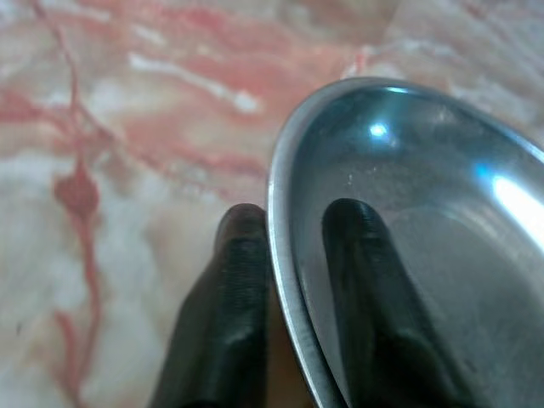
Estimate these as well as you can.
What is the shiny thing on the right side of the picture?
A round metal dish
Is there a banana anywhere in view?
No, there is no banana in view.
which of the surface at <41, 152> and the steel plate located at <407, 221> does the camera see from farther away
The steel plate located at <407, 221>
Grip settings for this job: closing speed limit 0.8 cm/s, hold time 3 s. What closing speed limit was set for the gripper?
The closing speed limit was set to 0.8 cm/s.
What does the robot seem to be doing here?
It seems to be gripping a metal dish by its rim.
